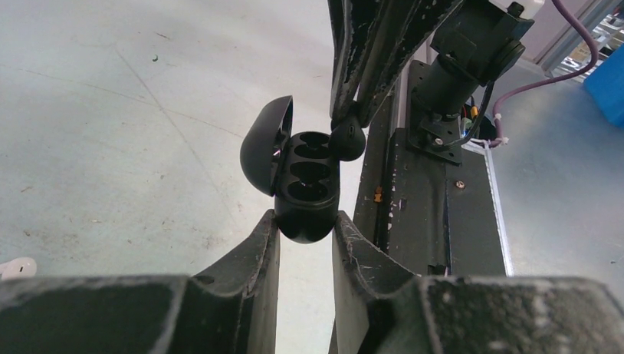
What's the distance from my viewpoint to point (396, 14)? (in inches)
Estimated at 3.7 in.
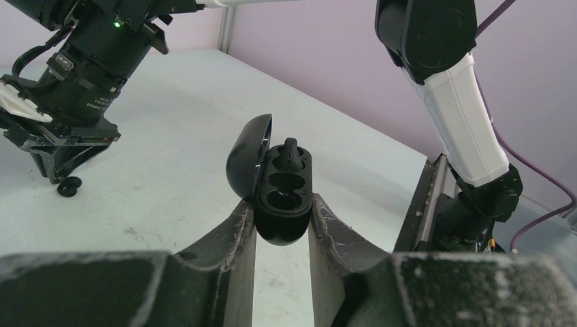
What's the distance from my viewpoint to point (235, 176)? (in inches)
Estimated at 4.6 in.
